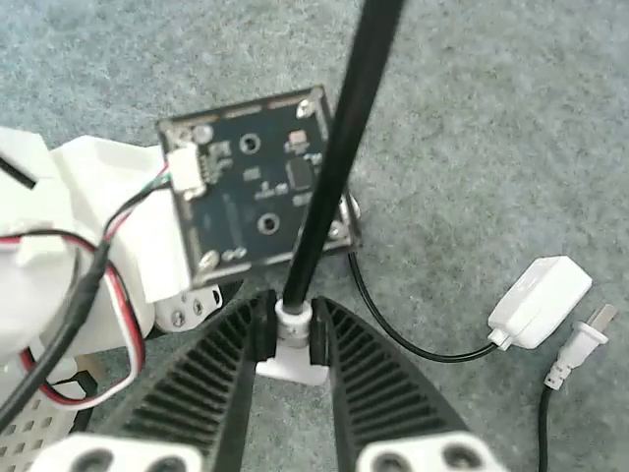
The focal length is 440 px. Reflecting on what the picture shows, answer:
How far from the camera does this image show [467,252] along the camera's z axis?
0.25 m

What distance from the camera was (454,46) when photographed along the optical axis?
0.28m

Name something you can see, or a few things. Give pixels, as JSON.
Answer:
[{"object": "white plug", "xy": [290, 369]}]

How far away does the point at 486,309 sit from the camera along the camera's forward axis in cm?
24.8

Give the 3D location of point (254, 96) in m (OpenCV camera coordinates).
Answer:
(-0.042, -0.085, 0.268)

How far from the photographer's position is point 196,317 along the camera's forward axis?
0.582ft

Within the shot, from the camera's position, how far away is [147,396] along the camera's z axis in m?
0.09

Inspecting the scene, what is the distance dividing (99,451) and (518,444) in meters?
0.23

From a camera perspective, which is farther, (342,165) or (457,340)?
(457,340)

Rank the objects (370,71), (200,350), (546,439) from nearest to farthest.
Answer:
1. (370,71)
2. (200,350)
3. (546,439)

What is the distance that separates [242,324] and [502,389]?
18.3cm

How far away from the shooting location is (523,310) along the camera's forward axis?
0.736 feet

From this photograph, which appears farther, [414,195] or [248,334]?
[414,195]

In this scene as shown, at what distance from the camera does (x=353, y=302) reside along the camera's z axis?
0.25m

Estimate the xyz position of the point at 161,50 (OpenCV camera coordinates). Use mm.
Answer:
(-99, -114, 272)

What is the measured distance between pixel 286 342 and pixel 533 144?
8.35 inches

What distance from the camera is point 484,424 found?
23.7cm

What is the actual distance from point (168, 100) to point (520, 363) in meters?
0.25
